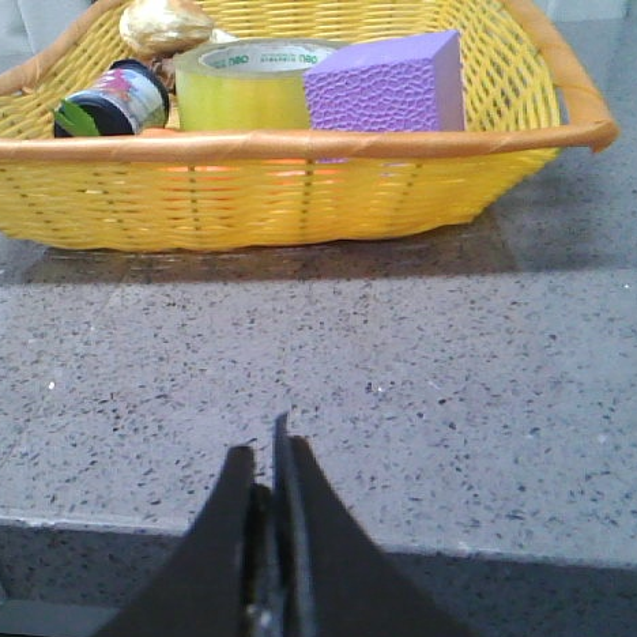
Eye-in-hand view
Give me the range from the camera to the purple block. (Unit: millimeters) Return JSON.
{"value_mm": 282}

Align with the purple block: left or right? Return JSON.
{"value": "right"}

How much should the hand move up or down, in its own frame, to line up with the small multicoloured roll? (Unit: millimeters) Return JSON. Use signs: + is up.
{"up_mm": 49}

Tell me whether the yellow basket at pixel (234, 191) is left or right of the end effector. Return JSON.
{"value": "left"}

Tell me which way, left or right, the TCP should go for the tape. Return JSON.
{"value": "left"}

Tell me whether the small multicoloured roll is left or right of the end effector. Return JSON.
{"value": "left"}

